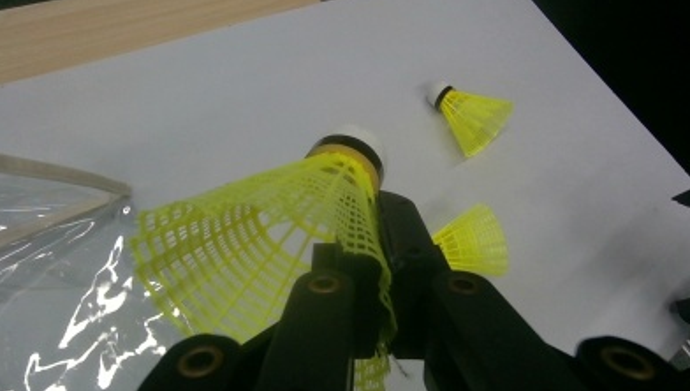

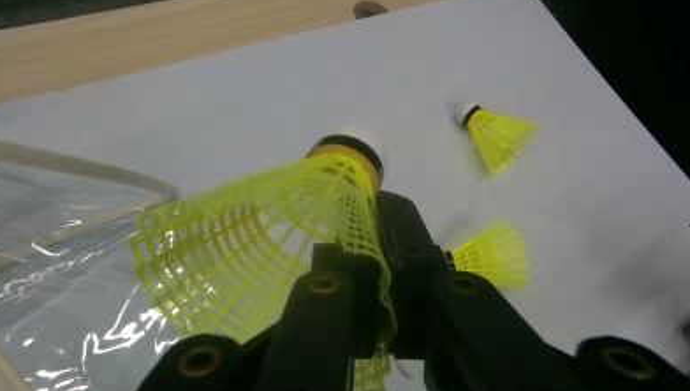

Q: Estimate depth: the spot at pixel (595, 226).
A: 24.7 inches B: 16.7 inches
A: B: 16.7 inches
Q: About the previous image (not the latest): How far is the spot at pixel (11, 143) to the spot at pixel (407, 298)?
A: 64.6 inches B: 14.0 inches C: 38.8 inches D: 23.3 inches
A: B: 14.0 inches
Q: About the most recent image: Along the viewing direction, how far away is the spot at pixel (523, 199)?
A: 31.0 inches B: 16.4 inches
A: B: 16.4 inches
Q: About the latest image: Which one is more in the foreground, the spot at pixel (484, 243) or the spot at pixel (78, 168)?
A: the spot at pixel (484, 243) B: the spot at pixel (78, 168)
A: B: the spot at pixel (78, 168)
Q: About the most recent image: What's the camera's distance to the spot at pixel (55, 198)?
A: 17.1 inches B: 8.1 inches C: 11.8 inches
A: C: 11.8 inches
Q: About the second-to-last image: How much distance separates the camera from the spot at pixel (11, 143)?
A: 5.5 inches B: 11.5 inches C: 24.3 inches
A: B: 11.5 inches
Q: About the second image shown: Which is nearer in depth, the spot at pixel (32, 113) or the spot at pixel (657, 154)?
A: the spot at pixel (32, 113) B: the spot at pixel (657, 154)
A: A: the spot at pixel (32, 113)
